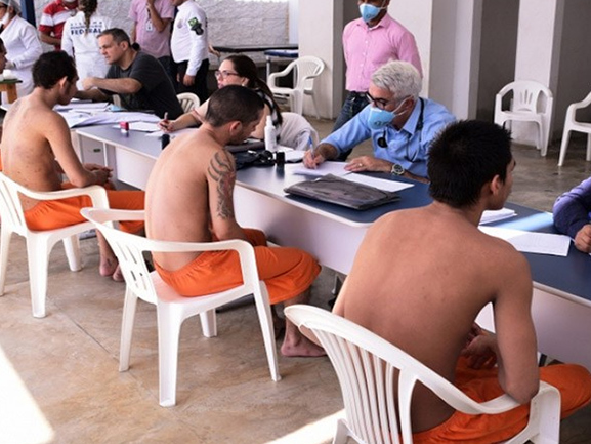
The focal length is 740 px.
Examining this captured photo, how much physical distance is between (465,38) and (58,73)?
549 cm

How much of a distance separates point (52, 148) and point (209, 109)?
3.75 feet

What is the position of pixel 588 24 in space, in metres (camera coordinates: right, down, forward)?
(3.54, -2.39, 8.78)

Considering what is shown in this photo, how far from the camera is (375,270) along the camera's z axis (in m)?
1.75

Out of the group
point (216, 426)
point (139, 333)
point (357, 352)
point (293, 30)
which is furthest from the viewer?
point (293, 30)

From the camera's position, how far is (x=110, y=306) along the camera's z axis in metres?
3.68

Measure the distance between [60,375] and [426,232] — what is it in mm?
1901

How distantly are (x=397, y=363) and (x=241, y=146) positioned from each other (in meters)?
2.45

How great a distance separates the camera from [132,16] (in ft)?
28.9

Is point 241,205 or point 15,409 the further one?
point 241,205

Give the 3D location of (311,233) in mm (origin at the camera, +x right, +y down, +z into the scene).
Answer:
(71, 48, 3163)

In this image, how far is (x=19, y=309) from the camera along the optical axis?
3664 mm

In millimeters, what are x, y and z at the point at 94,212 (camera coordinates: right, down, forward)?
(-788, -36, 2917)

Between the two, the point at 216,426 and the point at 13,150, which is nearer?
the point at 216,426

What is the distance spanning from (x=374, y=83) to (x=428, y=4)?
5043 mm

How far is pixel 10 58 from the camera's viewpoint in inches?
281

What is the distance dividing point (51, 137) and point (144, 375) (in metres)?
1.32

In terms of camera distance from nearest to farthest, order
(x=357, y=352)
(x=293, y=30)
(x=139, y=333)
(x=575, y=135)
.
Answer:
(x=357, y=352)
(x=139, y=333)
(x=575, y=135)
(x=293, y=30)

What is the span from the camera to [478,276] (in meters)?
1.62

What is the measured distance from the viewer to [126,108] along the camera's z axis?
5.39m

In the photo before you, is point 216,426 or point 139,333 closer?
point 216,426

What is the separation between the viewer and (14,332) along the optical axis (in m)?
3.41

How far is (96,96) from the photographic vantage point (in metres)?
5.61
